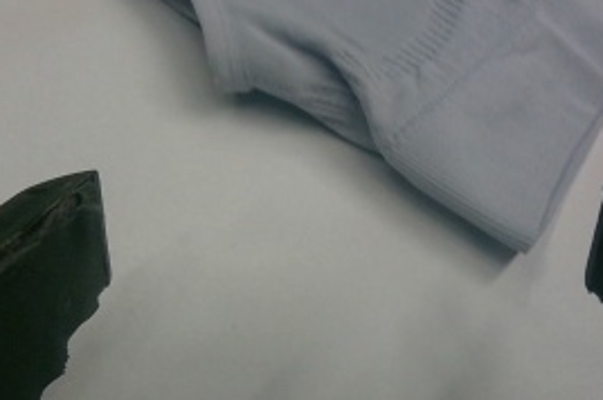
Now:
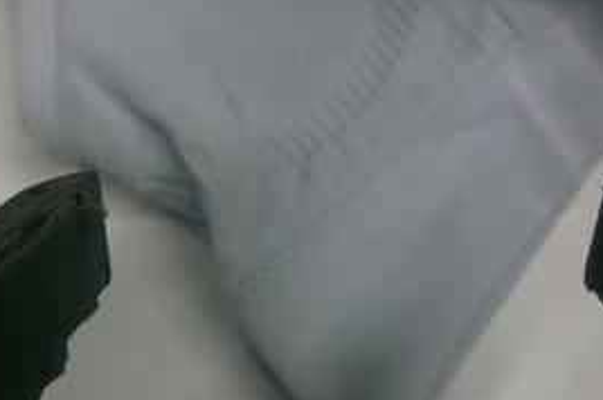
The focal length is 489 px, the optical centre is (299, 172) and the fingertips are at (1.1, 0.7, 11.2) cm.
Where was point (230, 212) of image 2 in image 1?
[378, 94]
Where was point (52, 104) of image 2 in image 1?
[233, 43]
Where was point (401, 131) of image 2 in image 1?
[476, 53]
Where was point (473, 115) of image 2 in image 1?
[524, 43]
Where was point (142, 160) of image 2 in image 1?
[302, 75]
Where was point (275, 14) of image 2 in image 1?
out of view
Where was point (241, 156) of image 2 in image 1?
[374, 65]
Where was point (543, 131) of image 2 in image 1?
[578, 55]
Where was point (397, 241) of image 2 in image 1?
[493, 117]
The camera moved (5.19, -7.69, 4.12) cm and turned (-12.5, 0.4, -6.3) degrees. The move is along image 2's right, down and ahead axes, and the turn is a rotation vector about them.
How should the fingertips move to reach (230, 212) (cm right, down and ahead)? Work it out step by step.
Same point in image 1: (378, 94)
Lens distortion: small
Corrected for the turn = (378, 94) rotated by (12.5, -0.4, 6.3) degrees = (394, -11)
Parallax in y = -11 - 212 = -223 px
Pixels from centre = -11 - 172 = -183 px
Depth = (focal length * move down - pixels from centre * move ahead) / parallax = (489 * (-7.69) - (-183) * 4.12) / (-223) = (-3760.41 - (-753.96)) / (-223) = -3006.45 / (-223) = 13.5 cm
Right of the camera = (x - centre x) * depth / focal length = (230 - 299) * 13.5 / 489 = -1.9 cm
Down from the camera = (y - centre y) * depth / focal length = (212 - 172) * 13.5 / 489 = 1.1 cm
From the fingertips = (right, down, depth) - fingertips = (-1.9, 1.1, 13.5) - (1.1, 0.7, 11.2) = (-3.0, 0.4, 2.3) cm
Between the fingers? no
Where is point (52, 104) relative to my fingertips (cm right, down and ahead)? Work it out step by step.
Same point in image 1: (233, 43)
Lens distortion: small
Corrected for the turn = (233, 43) rotated by (12.5, -0.4, 6.3) degrees = (246, -88)
Parallax in x = 246 - 52 = 194 px
Pixels from centre = 246 - 299 = -53 px
Depth = (focal length * move right - pixels from centre * move ahead) / parallax = (489 * 5.19 - (-53) * 4.12) / 194 = (2537.91 - (-218.36)) / 194 = 2756.27 / 194 = 14.2 cm
Right of the camera = (x - centre x) * depth / focal length = (52 - 299) * 14.2 / 489 = -7.2 cm
Down from the camera = (y - centre y) * depth / focal length = (104 - 172) * 14.2 / 489 = -2.0 cm
From the fingertips = (right, down, depth) - fingertips = (-7.2, -2.0, 14.2) - (1.1, 0.7, 11.2) = (-8.3, -2.7, 3.0) cm
Between the fingers? no
